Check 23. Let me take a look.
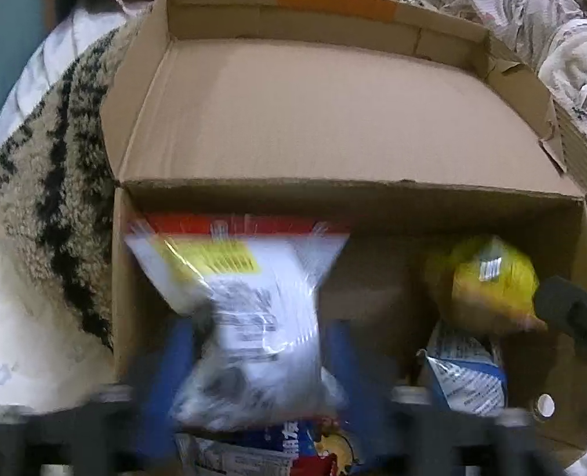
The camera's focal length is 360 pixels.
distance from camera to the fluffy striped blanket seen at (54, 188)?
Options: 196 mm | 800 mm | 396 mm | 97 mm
196 mm
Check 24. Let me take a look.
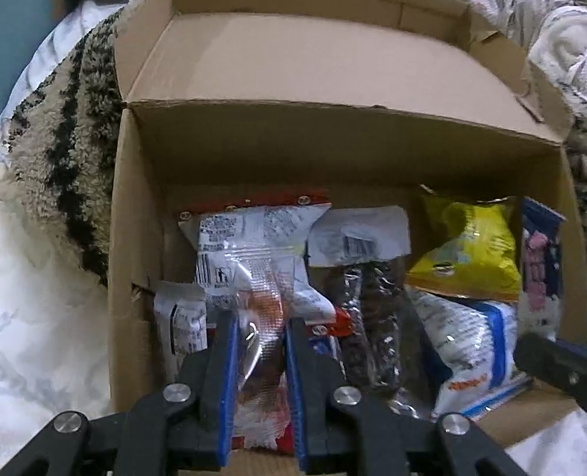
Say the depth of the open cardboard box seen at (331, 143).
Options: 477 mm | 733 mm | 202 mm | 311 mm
202 mm
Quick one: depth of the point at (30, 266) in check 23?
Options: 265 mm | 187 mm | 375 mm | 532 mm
187 mm
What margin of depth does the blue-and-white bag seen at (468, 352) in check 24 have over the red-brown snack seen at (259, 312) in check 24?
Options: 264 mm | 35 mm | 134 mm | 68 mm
68 mm
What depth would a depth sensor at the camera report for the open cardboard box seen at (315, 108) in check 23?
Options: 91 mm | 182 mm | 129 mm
182 mm
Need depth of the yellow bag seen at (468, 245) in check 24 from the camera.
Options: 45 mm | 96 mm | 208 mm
208 mm
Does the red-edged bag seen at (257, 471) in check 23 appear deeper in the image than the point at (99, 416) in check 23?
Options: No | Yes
Yes
